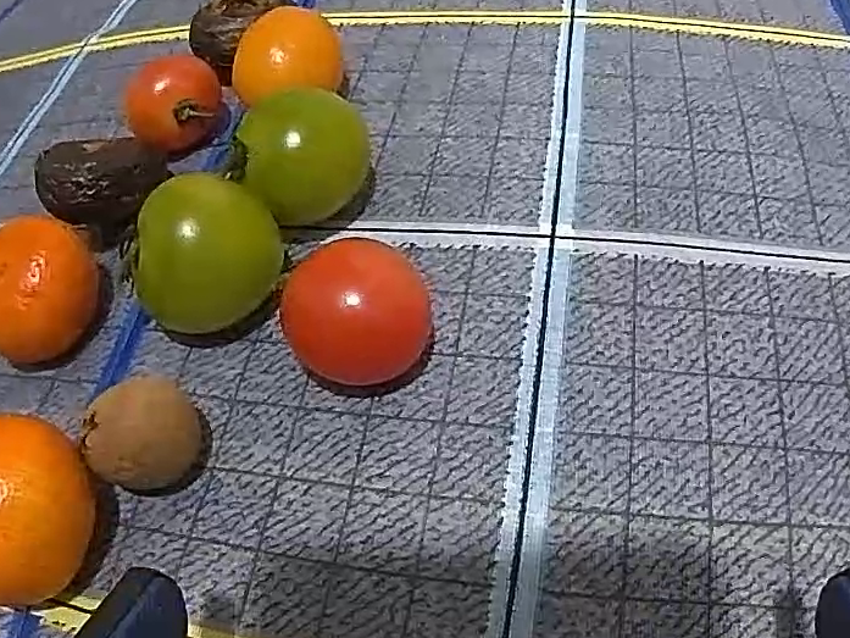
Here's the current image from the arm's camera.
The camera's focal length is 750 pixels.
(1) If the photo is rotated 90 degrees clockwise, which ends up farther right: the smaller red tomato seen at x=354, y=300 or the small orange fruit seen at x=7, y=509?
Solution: The smaller red tomato.
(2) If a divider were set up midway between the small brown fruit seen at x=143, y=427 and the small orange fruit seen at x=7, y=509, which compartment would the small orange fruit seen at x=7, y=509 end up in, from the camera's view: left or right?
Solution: Left.
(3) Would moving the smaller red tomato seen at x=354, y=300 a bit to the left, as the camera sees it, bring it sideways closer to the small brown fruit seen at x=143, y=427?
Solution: Yes.
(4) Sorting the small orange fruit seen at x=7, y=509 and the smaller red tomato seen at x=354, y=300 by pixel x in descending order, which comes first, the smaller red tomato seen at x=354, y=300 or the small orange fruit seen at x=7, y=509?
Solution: The smaller red tomato.
